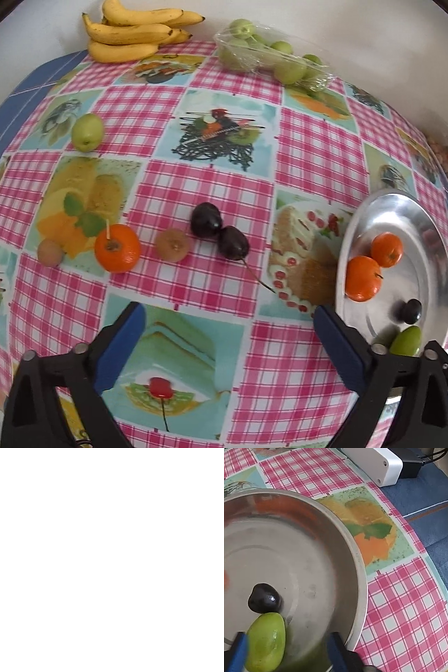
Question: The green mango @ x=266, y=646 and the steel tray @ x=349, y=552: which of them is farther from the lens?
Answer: The steel tray.

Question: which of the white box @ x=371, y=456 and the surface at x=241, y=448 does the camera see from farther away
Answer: The surface at x=241, y=448.

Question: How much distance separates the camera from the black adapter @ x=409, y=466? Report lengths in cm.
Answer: About 23.9 cm.

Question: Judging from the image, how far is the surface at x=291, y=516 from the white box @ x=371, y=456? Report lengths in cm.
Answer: About 14.8 cm.

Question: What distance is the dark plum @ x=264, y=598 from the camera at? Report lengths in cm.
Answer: About 14.6 cm.

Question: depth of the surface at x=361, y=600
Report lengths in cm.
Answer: About 14.1 cm.

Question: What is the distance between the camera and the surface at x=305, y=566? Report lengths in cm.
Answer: About 18.4 cm.

